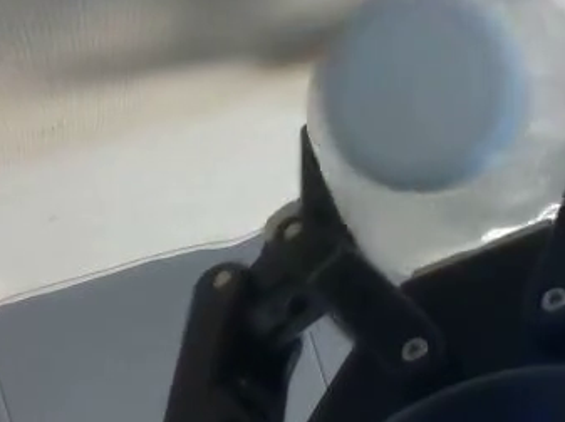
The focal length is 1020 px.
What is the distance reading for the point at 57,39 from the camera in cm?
18.4

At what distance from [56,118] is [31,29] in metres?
0.07

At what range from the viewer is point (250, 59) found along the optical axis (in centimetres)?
23.8

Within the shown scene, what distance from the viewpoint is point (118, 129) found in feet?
0.90

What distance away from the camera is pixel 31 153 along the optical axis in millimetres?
272

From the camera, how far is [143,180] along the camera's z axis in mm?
367

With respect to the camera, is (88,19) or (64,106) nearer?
(88,19)

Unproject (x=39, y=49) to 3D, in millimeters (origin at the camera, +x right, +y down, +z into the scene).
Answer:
(-43, -29, 187)

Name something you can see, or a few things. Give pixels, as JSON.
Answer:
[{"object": "bottle", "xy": [445, 124]}]

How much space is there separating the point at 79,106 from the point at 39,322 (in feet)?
3.54

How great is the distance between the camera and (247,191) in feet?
1.65

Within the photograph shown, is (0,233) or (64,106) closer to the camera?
(64,106)

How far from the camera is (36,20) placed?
0.17m

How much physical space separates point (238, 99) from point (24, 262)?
0.27 meters

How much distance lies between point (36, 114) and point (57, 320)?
1.08 metres

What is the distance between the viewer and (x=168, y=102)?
0.848 feet

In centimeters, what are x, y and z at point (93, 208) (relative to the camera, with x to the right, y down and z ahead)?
(-7.3, -0.1, 40.0)
